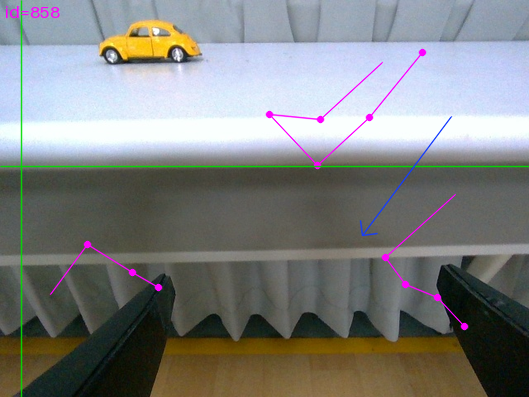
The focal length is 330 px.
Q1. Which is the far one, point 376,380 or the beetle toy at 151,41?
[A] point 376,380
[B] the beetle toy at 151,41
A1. A

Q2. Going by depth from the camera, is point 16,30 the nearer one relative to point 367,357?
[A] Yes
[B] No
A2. A

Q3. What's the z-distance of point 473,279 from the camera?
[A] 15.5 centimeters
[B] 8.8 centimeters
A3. B

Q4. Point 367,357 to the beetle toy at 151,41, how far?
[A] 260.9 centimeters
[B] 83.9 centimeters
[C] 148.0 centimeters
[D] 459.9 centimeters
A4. B

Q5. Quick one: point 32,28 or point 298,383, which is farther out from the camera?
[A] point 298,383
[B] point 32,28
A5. A

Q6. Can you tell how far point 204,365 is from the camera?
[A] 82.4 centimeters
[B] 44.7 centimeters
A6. A

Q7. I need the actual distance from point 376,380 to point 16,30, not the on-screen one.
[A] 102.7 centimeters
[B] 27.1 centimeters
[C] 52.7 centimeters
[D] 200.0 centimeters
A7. A

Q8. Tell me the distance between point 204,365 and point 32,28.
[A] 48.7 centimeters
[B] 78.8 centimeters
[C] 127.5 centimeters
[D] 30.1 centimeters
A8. B

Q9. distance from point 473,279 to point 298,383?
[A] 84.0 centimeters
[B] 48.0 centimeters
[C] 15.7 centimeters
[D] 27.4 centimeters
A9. A

